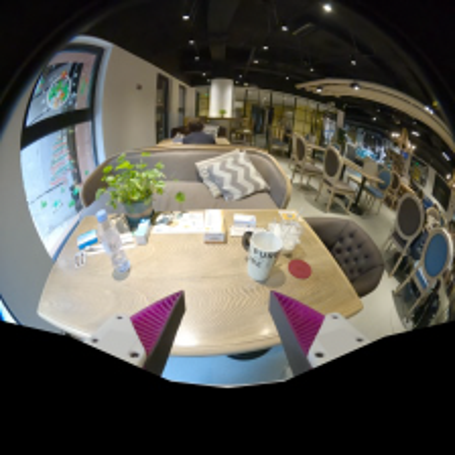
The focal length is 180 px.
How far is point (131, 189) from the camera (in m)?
0.594
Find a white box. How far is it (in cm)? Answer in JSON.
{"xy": [214, 220], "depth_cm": 68.3}
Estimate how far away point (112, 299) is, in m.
0.407
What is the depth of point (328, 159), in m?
2.198
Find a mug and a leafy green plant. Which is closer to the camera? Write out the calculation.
Mug: pixel (263, 252), depth ≈ 45.0 cm
Leafy green plant: pixel (131, 183), depth ≈ 59.9 cm
Compare the depths: 45.0 < 59.9
Closer: mug
